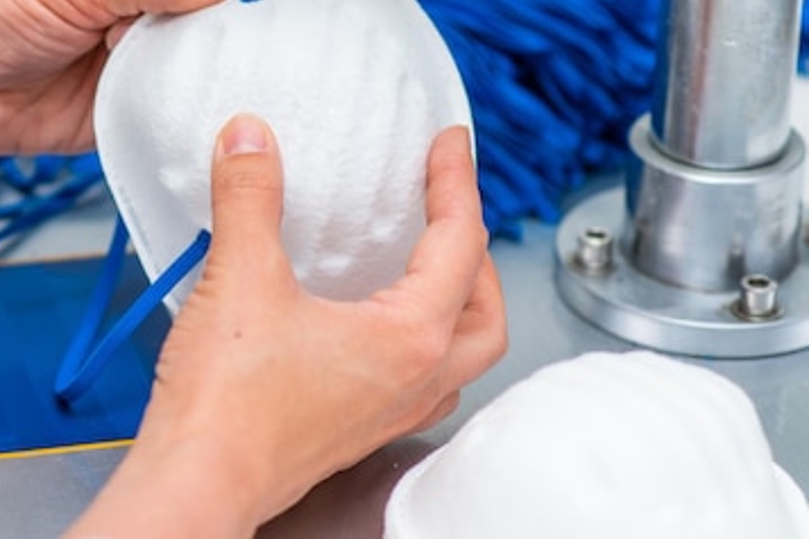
How far from the camera would you say the surface at (540, 100) is? 125.7cm
what depth is the surface at (678, 30) at 111.3cm
What's the distance to the surface at (134, 75) from the camera position? 110.2cm
How far apart, point to point, are the surface at (762, 340) and the blue plastic strap at (128, 322)? 21.7cm
How far is the surface at (540, 100) located from the surface at (134, 75)? 21.7cm
What's the z-distance of the blue plastic strap at (128, 322) from the camera? 108.8cm
depth from camera for the surface at (762, 340) 113.1cm
